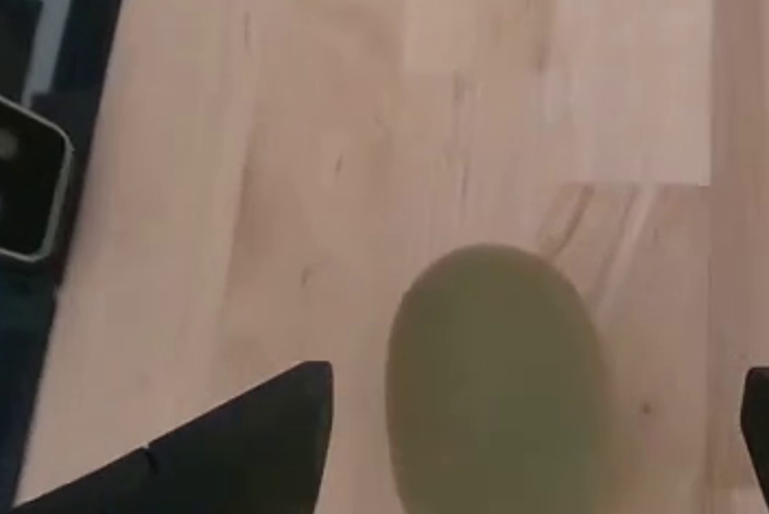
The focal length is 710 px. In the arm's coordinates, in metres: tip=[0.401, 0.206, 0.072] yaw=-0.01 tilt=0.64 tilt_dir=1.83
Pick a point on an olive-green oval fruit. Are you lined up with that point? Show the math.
Olive-green oval fruit: at (494, 407)
Spot straight below the gripper: (573, 406)
Gap right in the picture: about -0.016 m
Gap up in the picture: about 0.000 m
Picture right, in the arm's axes = (cos(yaw), sin(yaw)) = (cos(-0.01), sin(-0.01)) = (1.000, -0.010)
Picture up, in the arm's axes = (-sin(yaw), cos(yaw)) = (0.010, 1.000)
Move = gap right * picture right + gap up * picture up = -0.016 * (1.000, -0.010) + 0.000 * (0.010, 1.000) = (-0.016, 0.000) m
New position = tip + move = (0.401, 0.206) + (-0.016, 0.000) = (0.385, 0.206) m
Distance to move = sqrt((-0.016)^2 + 0.000^2) = 0.016 m
Lined up (within 0.02 m)? 0.016 < 0.02, so yes
